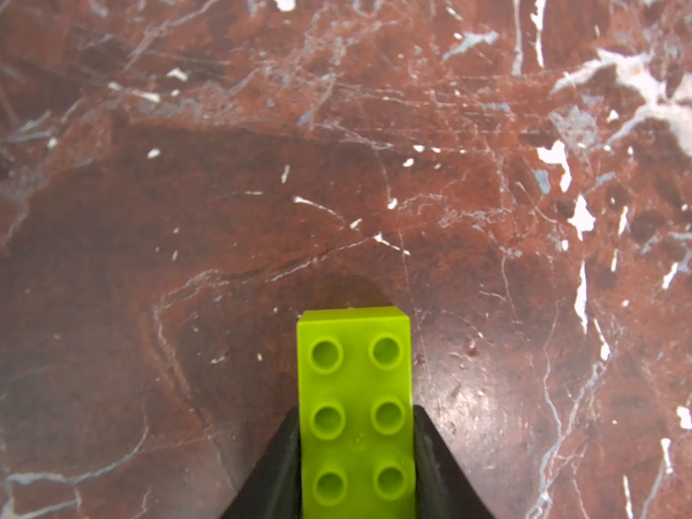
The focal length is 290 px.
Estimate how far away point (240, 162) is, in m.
0.097
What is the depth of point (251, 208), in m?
0.098
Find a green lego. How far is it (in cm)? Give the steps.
Location: (354, 344)
Opposite edges: (300, 416), (412, 412)
Size in the image = sqrt((412 - 300)^2 + (416 - 412)^2) = 112 px
Real size ≈ 3.1 cm
Distance from the camera = focal length * real size / size in the image = 290 * 3.1 / 112 = 8.0 cm
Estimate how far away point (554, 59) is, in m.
0.107
